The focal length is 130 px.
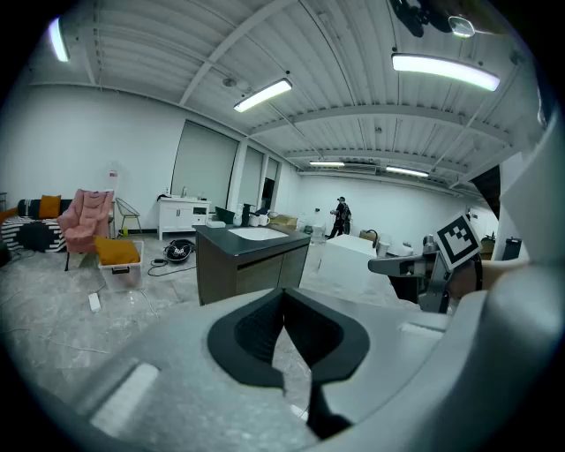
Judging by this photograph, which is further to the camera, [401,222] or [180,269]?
[401,222]

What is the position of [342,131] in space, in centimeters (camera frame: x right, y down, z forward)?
(138.6, -216.3, 254.6)

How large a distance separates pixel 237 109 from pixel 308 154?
276.7 centimetres

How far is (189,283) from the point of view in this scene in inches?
47.53

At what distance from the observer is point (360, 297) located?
4.994ft

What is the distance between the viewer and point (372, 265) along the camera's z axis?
221 mm

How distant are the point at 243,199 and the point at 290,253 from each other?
3.533m

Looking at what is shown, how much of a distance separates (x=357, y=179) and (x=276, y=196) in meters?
3.138

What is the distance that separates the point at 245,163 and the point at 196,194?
1786mm

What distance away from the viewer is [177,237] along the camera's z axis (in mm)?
2264

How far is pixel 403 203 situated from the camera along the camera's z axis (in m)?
3.585

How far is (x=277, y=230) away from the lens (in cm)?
111.9

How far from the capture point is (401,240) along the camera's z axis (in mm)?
3651

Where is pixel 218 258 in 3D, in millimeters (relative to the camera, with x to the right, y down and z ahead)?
(-311, 165, 606)

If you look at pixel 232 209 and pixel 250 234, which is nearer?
pixel 250 234

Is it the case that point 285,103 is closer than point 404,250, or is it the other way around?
point 285,103

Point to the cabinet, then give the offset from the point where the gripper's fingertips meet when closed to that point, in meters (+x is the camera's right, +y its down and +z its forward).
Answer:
(248, 266), offset (-0.166, 0.144, 0.493)

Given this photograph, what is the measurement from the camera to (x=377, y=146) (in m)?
2.671
